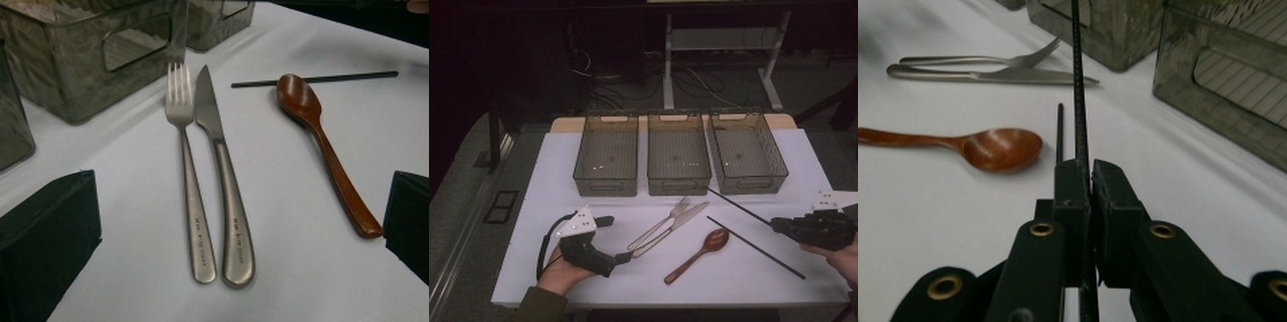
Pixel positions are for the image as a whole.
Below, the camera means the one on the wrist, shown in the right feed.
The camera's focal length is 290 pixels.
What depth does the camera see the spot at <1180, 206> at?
Roughly 188 mm.

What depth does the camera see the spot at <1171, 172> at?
Roughly 203 mm.

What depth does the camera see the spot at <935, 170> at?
Roughly 225 mm.

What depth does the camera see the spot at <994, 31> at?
Roughly 336 mm.

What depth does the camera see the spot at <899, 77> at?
Roughly 300 mm.

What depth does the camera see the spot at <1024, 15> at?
Roughly 350 mm.

